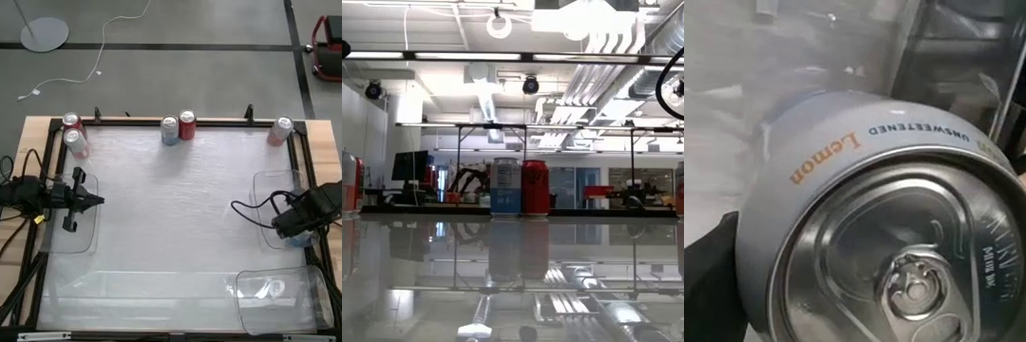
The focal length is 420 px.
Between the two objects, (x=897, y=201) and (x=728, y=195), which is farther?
(x=728, y=195)

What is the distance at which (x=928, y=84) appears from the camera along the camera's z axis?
192mm

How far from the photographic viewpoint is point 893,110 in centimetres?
8.5

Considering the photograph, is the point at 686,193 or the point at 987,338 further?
the point at 686,193

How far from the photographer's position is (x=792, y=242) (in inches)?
3.06

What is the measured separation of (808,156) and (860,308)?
0.03m

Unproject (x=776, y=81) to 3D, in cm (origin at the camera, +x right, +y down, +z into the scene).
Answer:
(-3.9, -4.4, 20.6)

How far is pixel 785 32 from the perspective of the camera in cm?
19.8

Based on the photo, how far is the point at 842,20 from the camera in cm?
20.3

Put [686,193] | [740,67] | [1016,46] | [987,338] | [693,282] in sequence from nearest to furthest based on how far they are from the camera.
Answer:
[693,282], [987,338], [1016,46], [740,67], [686,193]

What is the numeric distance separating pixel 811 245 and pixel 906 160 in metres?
0.02

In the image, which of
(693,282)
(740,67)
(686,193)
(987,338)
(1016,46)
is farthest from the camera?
(686,193)

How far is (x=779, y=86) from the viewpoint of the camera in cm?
20.8

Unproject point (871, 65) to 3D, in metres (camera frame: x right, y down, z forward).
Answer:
(0.008, -0.055, 0.217)

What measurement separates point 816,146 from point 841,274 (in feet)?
0.08

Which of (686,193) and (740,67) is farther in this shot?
(686,193)

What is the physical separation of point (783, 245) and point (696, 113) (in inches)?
5.86

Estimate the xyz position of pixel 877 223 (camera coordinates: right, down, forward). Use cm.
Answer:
(0.4, 1.0, 8.0)

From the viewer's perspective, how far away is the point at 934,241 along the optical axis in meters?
0.08

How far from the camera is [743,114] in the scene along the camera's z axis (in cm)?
20.9

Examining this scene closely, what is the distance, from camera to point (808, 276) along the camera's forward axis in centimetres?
8.0

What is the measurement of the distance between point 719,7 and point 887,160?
0.15m
